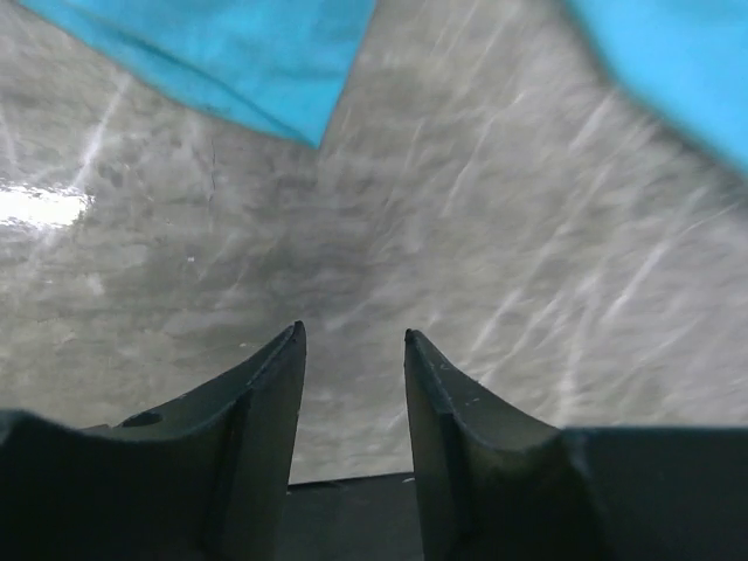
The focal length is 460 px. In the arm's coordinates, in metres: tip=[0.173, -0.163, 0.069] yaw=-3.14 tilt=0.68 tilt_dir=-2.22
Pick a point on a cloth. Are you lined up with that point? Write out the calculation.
Cloth: pixel (263, 64)
Where the gripper would land, going straight down: (301, 282)
Gap right in the image: about -0.013 m
Gap up in the image: about 0.084 m
Image right, in the arm's axes = (cos(yaw), sin(yaw)) = (cos(-3.14), sin(-3.14)) = (-1.000, -0.002)
Image up, in the arm's axes = (-sin(yaw), cos(yaw)) = (0.002, -1.000)
Move = gap right * image right + gap up * image up = -0.013 * (-1.000, -0.002) + 0.084 * (0.002, -1.000) = (0.013, -0.084) m
Target = tip + move = (0.173, -0.163) + (0.013, -0.084) = (0.186, -0.247) m
Length of the move = sqrt(0.013^2 + (-0.084)^2) = 0.085 m
Lined up (within 0.02 m)? 0.085 >= 0.02, so no
